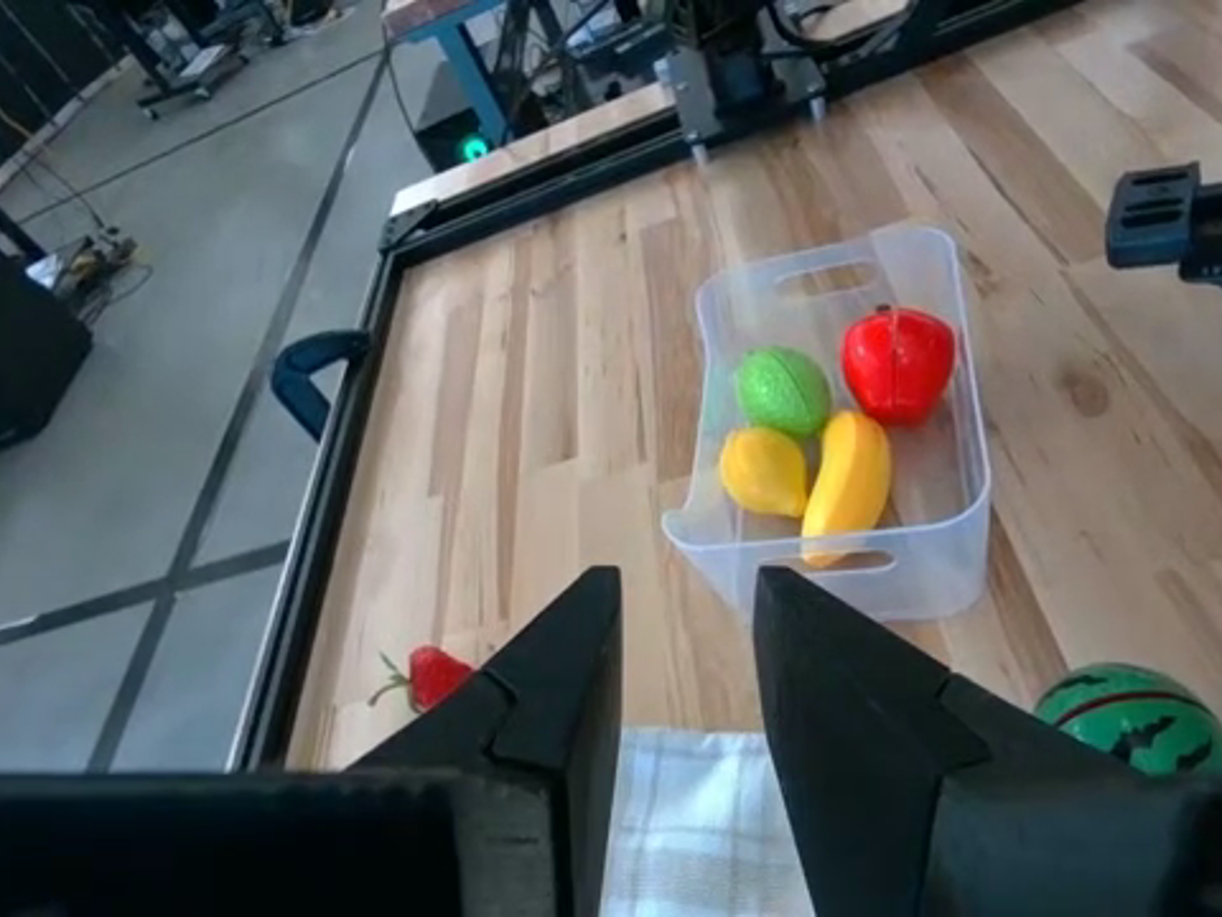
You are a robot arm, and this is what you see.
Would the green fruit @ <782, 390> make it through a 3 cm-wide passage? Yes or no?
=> No
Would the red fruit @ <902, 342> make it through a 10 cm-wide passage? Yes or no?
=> Yes
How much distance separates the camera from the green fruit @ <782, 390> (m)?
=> 0.433 m
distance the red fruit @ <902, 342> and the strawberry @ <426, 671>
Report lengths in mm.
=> 299 mm
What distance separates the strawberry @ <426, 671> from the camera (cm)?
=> 44.5 cm
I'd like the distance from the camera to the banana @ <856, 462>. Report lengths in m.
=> 0.396 m
